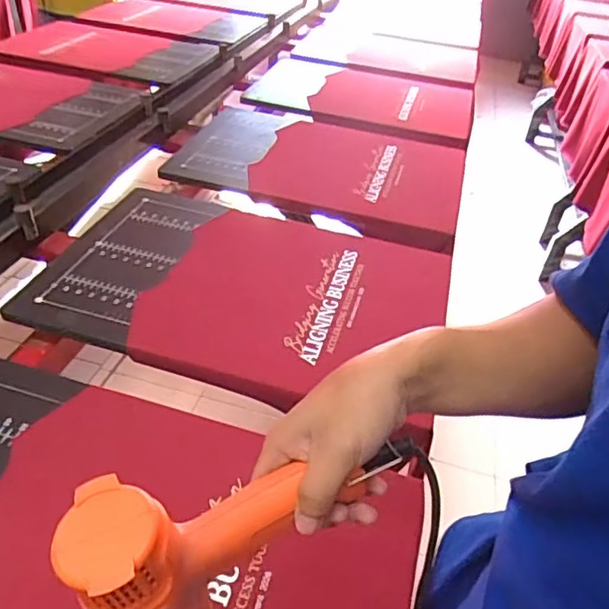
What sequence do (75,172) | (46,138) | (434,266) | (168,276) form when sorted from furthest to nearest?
1. (46,138)
2. (75,172)
3. (434,266)
4. (168,276)

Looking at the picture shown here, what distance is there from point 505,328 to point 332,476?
7.23 inches

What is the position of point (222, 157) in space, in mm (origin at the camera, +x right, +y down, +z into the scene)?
(-177, -319, 1234)

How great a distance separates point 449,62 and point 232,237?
1.606m

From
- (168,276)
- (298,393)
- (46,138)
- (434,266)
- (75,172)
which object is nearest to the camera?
(298,393)

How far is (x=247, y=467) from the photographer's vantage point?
25.56 inches

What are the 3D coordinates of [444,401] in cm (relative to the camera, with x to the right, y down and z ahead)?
(9.8, 6.8, 40.3)

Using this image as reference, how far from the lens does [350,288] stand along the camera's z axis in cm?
91.9

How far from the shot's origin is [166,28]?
2105mm

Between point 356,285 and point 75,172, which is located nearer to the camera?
point 356,285

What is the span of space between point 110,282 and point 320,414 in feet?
1.982

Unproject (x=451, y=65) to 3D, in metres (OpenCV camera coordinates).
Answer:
(0.562, -0.917, 2.212)

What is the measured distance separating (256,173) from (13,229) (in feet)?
1.725

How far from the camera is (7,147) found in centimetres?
125.1

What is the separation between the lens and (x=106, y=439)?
656 millimetres

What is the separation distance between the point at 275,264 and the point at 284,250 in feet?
0.143

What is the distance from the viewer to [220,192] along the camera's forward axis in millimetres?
1171

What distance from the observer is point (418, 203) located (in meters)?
1.235

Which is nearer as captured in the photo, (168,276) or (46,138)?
(168,276)

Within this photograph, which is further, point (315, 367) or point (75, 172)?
point (75, 172)

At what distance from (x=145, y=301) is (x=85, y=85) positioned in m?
1.092

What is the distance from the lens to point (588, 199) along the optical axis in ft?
6.598

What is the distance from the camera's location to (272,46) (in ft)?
6.649
